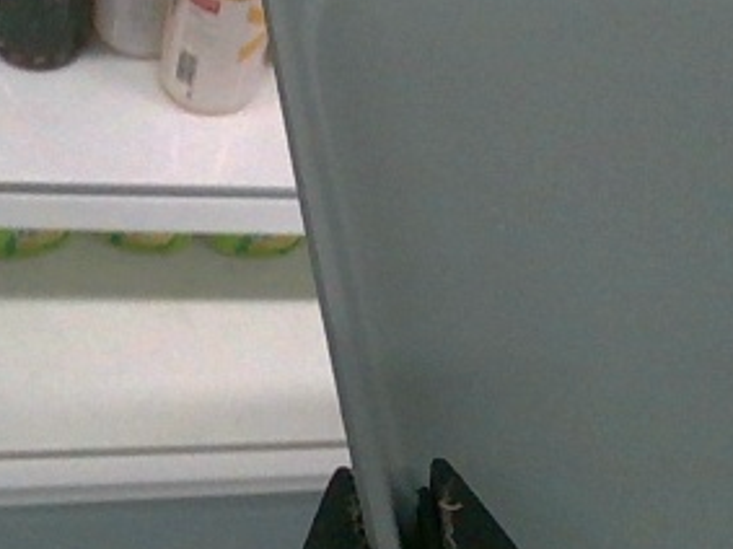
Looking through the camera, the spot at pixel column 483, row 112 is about 5 inches away.
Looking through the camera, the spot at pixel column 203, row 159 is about 26 inches away.
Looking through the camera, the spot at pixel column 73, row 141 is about 25 inches away.
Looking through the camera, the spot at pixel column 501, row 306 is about 5 inches away.
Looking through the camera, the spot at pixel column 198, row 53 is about 25 inches away.
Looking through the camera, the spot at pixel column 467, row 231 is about 5 inches away.
